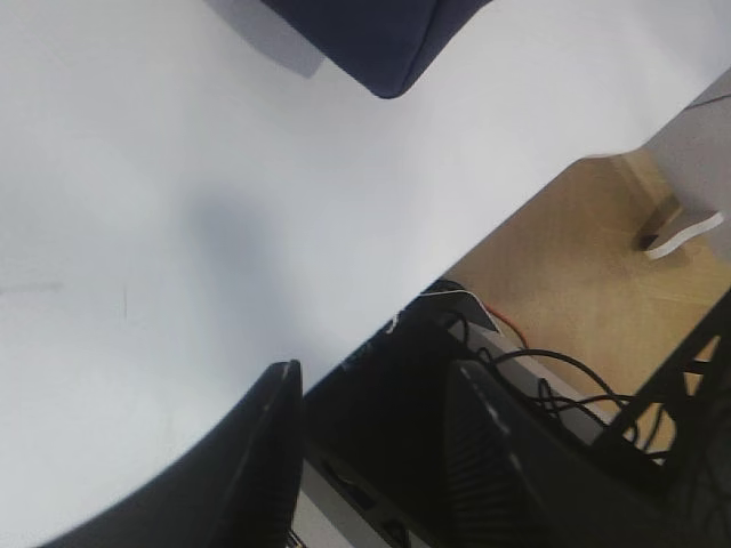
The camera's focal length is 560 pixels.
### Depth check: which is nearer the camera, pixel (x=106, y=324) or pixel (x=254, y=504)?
pixel (x=254, y=504)

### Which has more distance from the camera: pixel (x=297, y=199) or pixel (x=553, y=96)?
pixel (x=553, y=96)

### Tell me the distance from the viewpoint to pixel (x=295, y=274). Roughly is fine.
13 inches

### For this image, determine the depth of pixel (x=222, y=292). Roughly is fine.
13 inches

